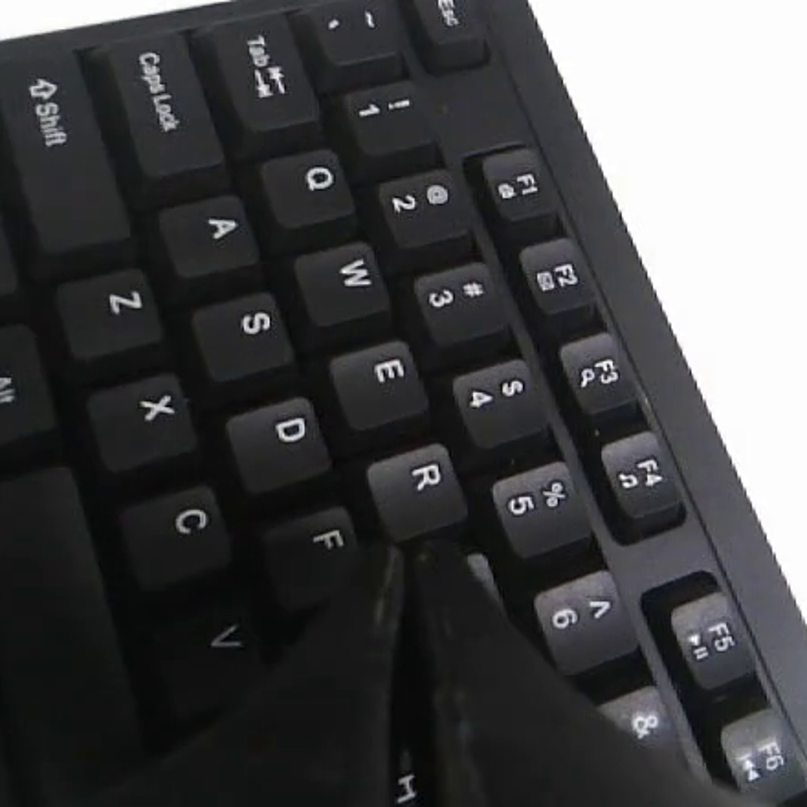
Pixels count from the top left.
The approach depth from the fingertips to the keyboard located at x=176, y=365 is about 0.04 m.
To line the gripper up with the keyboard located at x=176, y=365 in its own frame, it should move 0.04 m left and 0.03 m up.
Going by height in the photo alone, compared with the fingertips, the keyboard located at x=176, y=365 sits higher.
